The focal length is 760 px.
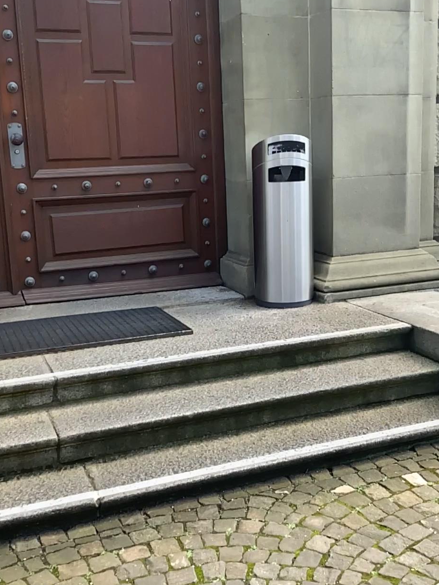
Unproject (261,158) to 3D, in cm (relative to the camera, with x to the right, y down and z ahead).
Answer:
(26, -83, 469)

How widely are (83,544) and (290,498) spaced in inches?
32.4

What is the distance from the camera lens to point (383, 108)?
488cm

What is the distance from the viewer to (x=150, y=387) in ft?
12.1

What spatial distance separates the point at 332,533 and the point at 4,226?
9.84 ft

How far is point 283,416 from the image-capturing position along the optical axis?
3603 mm

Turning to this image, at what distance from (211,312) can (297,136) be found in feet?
4.22

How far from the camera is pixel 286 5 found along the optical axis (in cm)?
479

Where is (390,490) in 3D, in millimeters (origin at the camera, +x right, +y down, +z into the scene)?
(694, 807, 3070)

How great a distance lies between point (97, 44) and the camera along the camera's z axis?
4888 mm

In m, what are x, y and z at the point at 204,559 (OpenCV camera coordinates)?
(-0.05, 0.93, 2.66)

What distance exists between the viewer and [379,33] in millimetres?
4779

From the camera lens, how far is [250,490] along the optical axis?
3.14 meters

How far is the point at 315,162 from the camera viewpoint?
489 centimetres

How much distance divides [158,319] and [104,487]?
142cm

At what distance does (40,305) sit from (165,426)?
1452 millimetres

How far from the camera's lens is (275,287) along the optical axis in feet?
15.3
